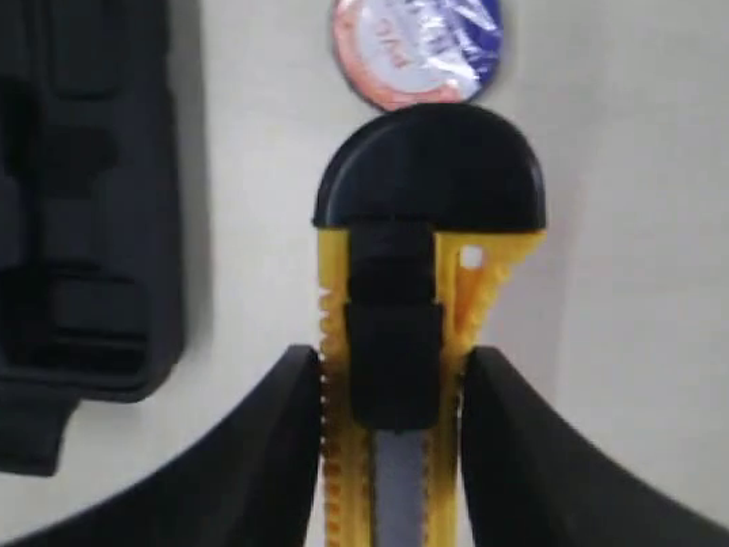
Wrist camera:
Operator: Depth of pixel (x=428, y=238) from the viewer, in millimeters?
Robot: roughly 105 millimeters
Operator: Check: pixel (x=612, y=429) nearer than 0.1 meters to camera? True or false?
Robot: false
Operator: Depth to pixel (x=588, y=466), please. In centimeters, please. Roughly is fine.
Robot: roughly 8 centimeters
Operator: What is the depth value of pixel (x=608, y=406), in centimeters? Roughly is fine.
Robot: roughly 23 centimeters
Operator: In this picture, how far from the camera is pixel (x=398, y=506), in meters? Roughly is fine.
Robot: roughly 0.13 meters
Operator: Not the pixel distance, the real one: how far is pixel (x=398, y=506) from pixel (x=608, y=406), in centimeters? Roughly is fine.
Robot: roughly 13 centimeters
